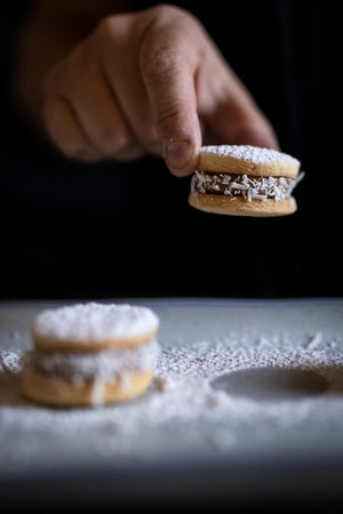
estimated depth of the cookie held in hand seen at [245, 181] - 42 cm
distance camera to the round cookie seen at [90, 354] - 36 cm
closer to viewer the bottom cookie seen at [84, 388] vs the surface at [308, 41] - the bottom cookie seen at [84, 388]
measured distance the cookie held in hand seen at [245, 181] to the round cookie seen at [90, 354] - 11 cm
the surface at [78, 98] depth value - 48 cm
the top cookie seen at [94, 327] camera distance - 36 cm
